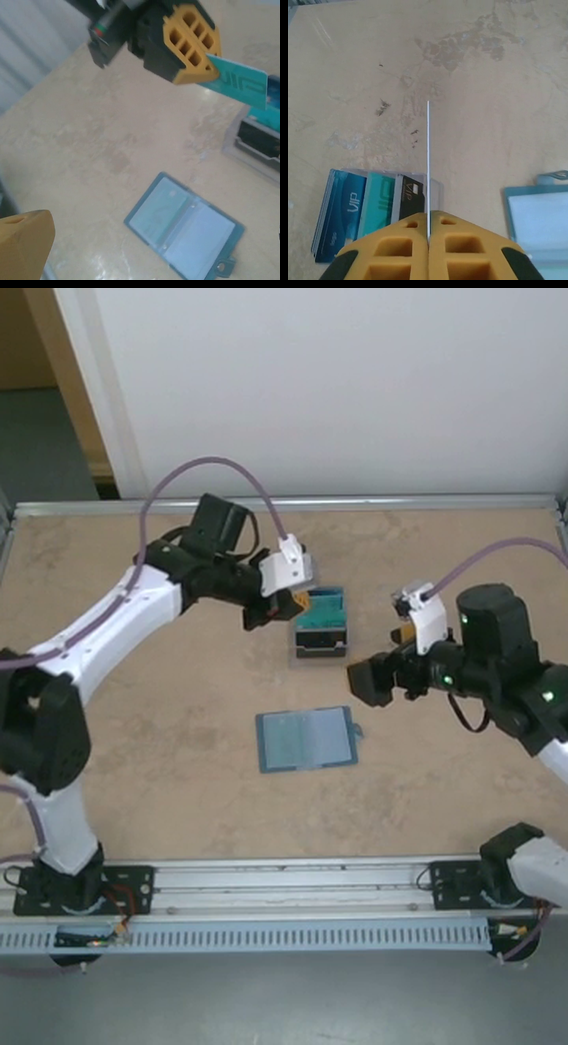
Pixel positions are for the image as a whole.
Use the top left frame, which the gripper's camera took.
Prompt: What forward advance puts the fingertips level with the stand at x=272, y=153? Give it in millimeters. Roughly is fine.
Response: 218

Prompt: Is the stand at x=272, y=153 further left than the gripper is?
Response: No.

